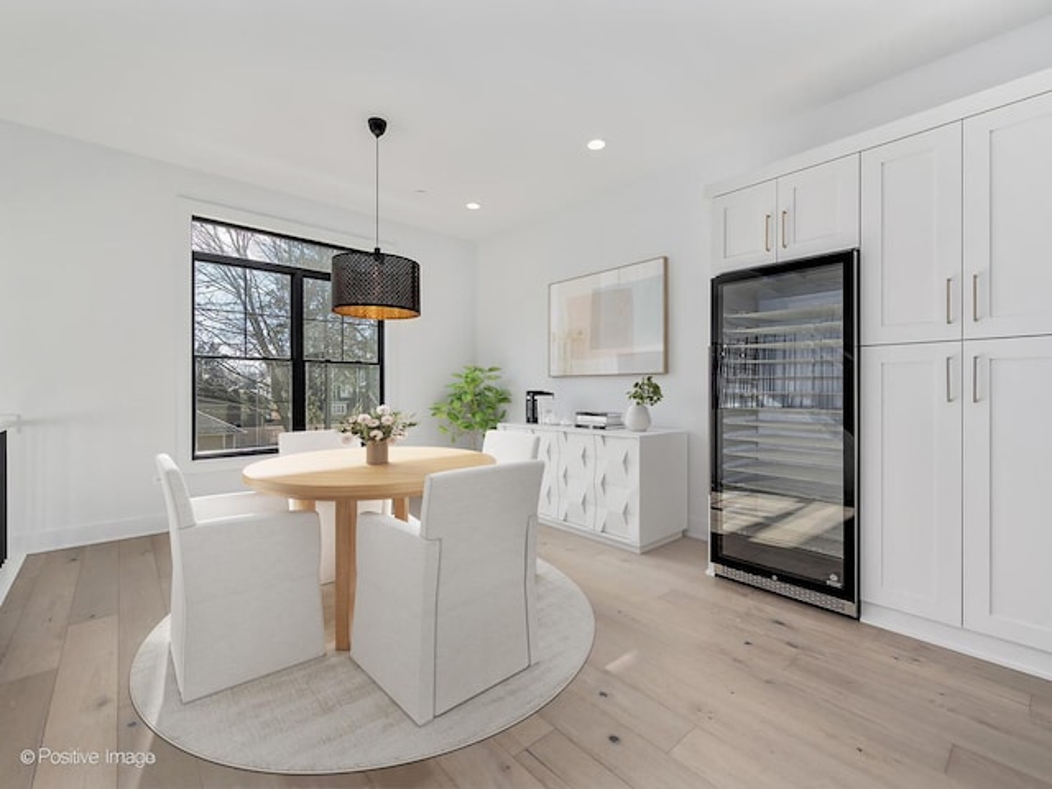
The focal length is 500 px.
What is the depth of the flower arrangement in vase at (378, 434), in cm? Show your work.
Edges: (406, 415), (368, 464)
Actual span ≈ 29.7 cm
Apparent span = sqrt((406 - 368)^2 + (464 - 415)^2) = 62 px
Depth = focal length * actual span / apparent span = 500 * 29.7 / 62 = 239.5 cm
